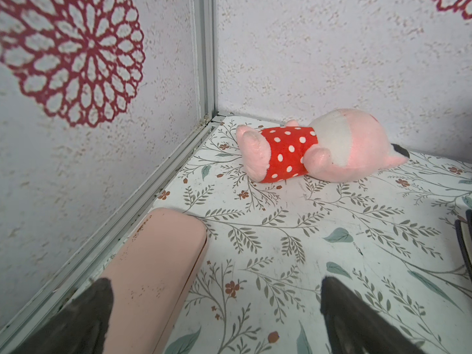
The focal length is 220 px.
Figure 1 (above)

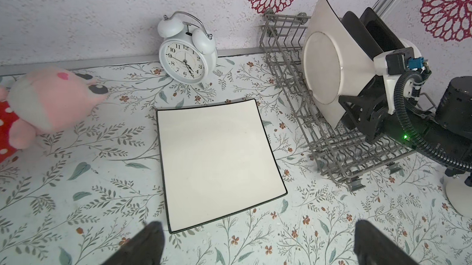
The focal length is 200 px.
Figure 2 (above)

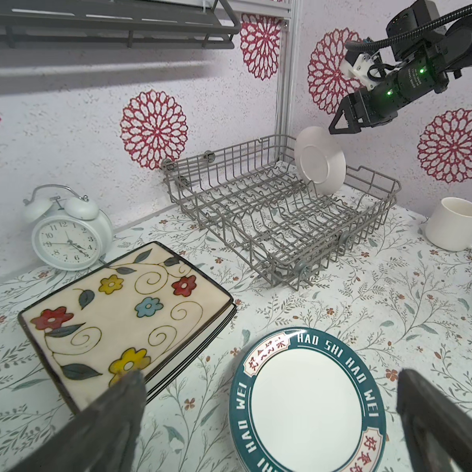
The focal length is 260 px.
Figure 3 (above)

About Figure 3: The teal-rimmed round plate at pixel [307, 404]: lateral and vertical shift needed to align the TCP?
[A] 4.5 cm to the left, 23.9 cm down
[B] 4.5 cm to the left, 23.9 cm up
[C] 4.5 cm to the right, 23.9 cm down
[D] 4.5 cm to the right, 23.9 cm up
C

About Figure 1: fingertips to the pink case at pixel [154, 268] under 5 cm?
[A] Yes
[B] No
B

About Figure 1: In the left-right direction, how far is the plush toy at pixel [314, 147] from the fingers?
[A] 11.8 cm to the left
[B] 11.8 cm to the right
B

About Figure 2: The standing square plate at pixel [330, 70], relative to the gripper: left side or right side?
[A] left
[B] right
B

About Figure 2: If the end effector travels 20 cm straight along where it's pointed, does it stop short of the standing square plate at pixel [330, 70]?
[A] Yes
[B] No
A

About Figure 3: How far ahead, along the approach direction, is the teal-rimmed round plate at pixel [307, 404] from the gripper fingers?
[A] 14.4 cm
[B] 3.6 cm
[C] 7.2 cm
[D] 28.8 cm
A

